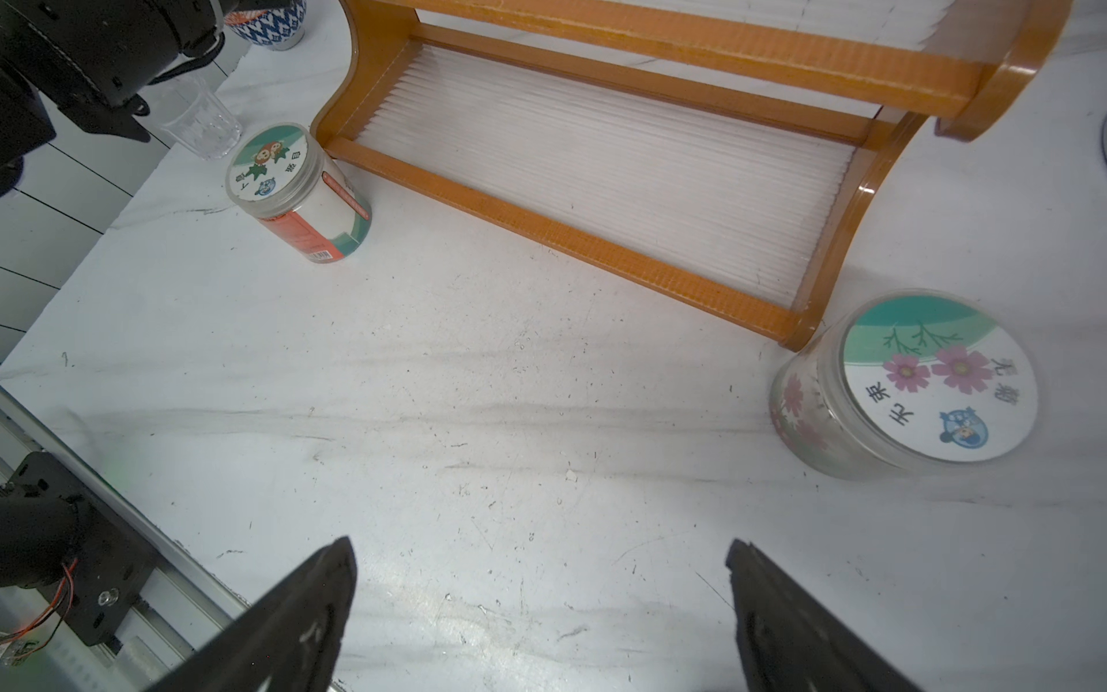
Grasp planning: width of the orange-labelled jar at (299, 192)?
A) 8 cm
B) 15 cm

A

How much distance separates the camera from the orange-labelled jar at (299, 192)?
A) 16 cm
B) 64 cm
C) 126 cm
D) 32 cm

D

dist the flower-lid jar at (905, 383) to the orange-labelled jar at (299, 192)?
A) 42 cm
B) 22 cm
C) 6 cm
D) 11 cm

A

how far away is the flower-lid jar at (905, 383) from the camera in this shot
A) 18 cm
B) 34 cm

A

